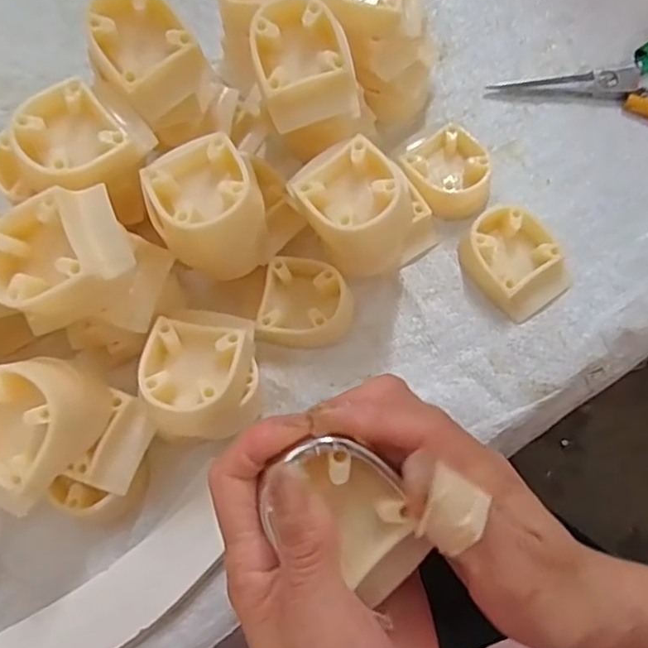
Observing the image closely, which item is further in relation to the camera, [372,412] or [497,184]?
[497,184]

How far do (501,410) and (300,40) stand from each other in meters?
0.220

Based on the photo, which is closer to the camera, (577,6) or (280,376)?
(280,376)

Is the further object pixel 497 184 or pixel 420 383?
pixel 497 184

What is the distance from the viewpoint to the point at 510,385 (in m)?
0.341

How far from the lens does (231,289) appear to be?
36.9 centimetres

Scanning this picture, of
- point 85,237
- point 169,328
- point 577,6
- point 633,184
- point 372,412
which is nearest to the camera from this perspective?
point 372,412

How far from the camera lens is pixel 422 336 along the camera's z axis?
35.1 centimetres

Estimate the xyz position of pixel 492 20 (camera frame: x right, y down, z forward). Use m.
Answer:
(0.117, -0.212, 0.427)

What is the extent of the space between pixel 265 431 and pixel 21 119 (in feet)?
0.650

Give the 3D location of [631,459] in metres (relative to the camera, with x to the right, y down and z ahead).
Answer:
(0.505, 0.223, 1.008)

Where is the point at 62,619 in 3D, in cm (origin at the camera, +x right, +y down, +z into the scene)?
(-12.5, 14.2, 30.3)

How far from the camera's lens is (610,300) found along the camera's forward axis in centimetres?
34.9

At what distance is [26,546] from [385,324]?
22.2 centimetres

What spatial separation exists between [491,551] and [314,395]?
0.155 m

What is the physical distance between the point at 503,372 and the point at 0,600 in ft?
0.936

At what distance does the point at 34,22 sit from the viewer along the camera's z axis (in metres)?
0.443

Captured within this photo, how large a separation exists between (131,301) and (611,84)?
32.7 cm

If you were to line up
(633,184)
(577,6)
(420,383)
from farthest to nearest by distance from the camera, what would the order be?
(577,6), (633,184), (420,383)

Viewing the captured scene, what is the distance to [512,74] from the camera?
1.334 feet

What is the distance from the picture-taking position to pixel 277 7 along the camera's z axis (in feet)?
1.007

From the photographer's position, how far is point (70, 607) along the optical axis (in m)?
0.304

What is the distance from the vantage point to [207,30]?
0.436m
